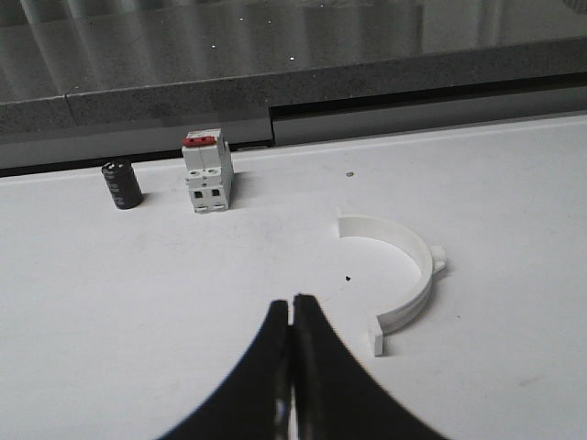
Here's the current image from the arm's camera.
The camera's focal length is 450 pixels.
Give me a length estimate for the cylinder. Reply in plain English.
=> The longest side of the cylinder is approximately 2.1 in.
